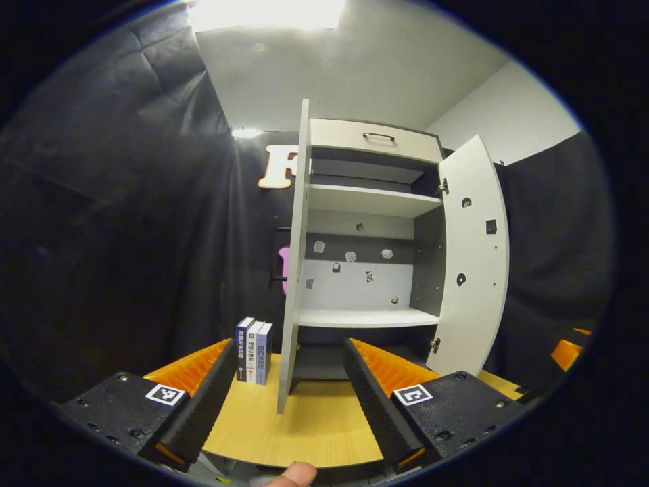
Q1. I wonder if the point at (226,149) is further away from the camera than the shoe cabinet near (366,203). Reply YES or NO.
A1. YES

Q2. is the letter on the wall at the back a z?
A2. no, the letter on the wall is an f.

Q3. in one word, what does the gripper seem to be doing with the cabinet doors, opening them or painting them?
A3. opening

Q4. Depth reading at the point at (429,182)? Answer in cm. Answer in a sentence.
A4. The depth is 71.7cm.

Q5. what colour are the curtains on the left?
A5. the curtains on the left are black.

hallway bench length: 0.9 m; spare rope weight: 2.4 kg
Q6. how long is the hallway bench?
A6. 0.9 m

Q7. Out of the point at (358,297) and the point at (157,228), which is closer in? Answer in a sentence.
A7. I'd say the point at (157,228).

